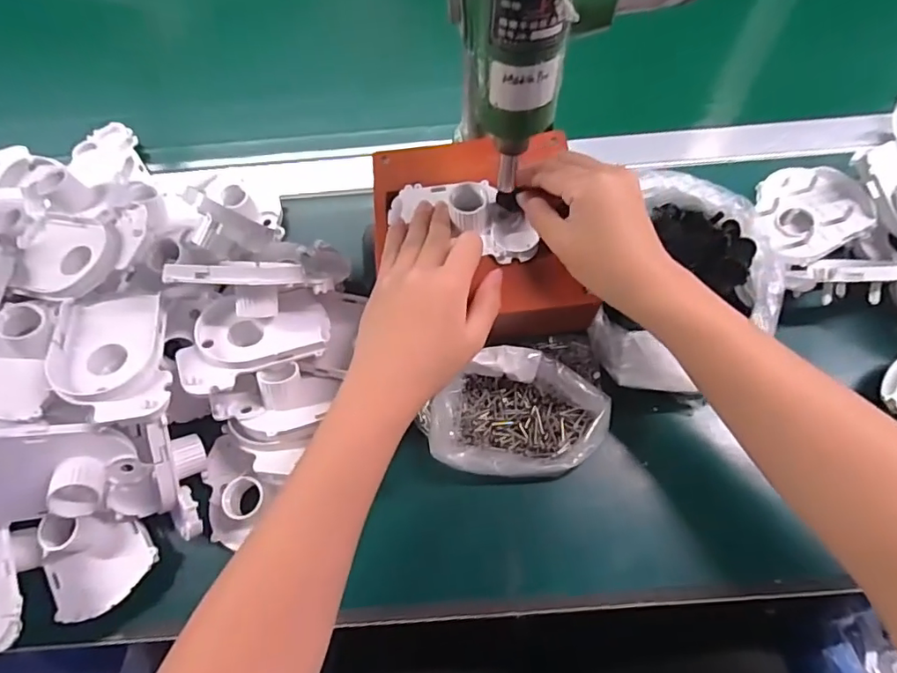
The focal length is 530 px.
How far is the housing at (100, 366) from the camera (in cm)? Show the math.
Endpoints: (107, 298), (107, 423)
Physical size ≈ 8.2 cm
Size in the image = 423 - 298 = 125 px
Depth = focal length · physical size / size in the image = 530 · 8.2 / 125 = 34.8 cm
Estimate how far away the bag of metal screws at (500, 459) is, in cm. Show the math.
Endpoints: (428, 411), (610, 411)
Physical size ≈ 12.8 cm
Size in the image = 610 - 428 = 182 px
Depth = focal length · physical size / size in the image = 530 · 12.8 / 182 = 37.3 cm
